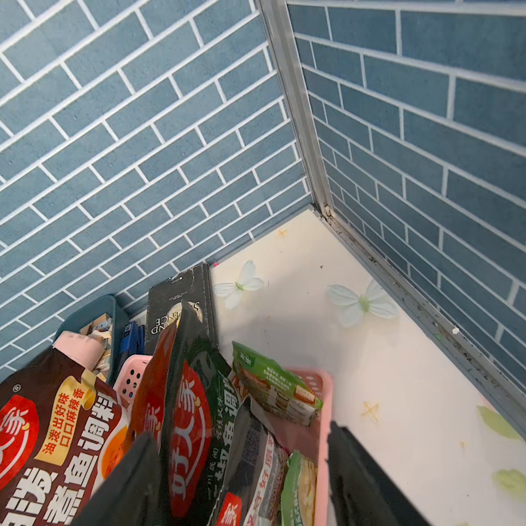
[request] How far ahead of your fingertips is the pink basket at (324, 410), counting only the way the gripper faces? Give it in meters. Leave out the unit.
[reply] 0.167
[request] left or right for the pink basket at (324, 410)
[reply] right
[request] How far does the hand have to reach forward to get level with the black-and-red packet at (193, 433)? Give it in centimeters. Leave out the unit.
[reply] 9.9
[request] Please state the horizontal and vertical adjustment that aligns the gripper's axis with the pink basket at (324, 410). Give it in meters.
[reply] 0.096 right, then 0.185 down
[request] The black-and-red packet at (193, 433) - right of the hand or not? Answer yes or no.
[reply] no
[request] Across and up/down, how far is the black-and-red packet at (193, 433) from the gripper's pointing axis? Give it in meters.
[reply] 0.036 left, then 0.130 down
